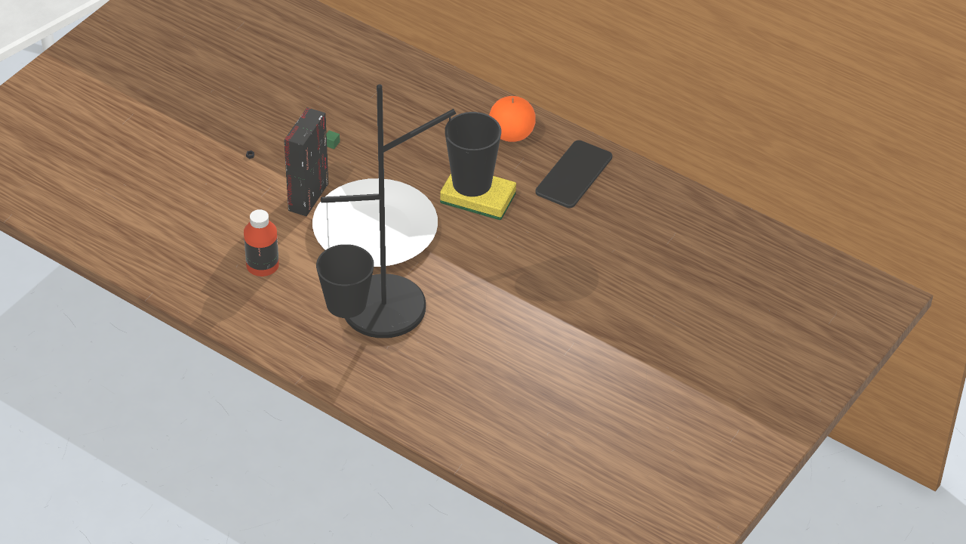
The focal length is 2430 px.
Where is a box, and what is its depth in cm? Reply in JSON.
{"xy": [306, 161], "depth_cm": 400.6}
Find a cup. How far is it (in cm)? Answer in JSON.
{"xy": [345, 279], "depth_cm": 383.7}
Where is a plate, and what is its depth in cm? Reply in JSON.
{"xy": [362, 221], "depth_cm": 407.4}
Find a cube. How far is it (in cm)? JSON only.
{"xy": [332, 139], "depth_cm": 418.7}
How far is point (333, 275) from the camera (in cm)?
382.3
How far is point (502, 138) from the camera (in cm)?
419.6
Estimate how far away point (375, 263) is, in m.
3.988
